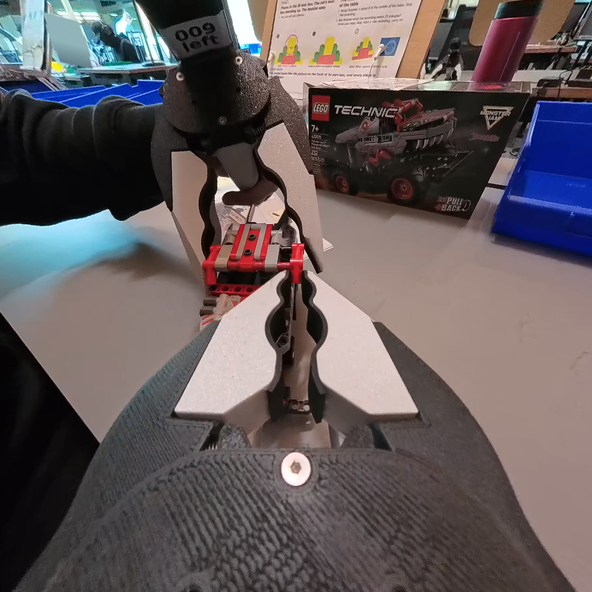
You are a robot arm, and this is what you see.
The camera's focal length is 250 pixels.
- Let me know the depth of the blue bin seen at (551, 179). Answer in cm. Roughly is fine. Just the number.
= 43
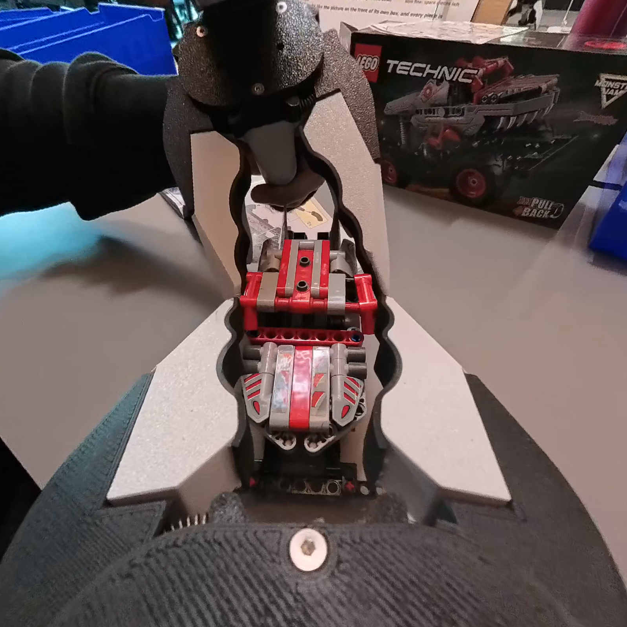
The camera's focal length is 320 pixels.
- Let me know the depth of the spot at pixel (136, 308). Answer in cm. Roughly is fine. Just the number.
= 26
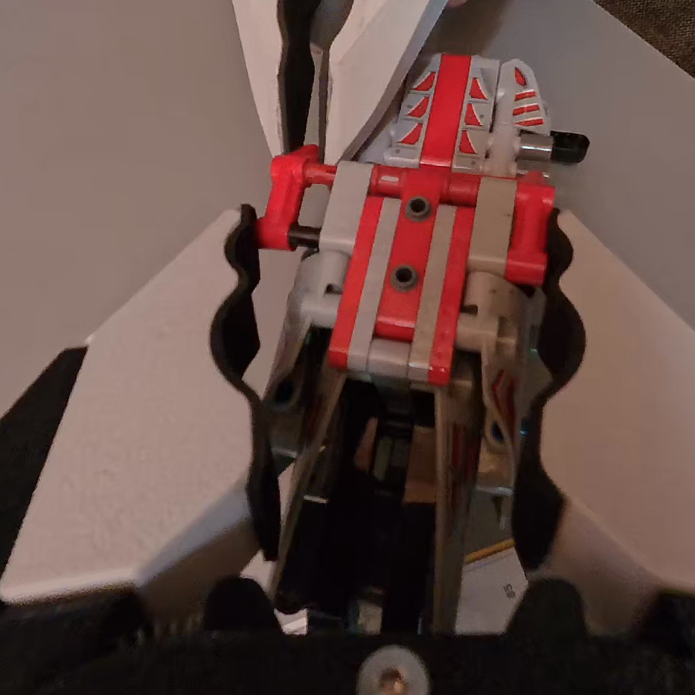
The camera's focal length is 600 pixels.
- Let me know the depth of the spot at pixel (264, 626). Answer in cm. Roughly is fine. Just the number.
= 6
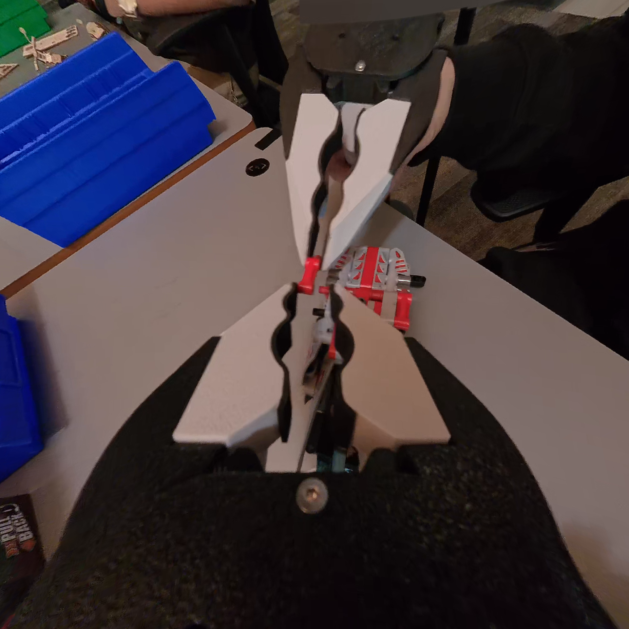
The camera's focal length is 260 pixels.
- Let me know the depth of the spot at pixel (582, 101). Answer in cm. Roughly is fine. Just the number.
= 22
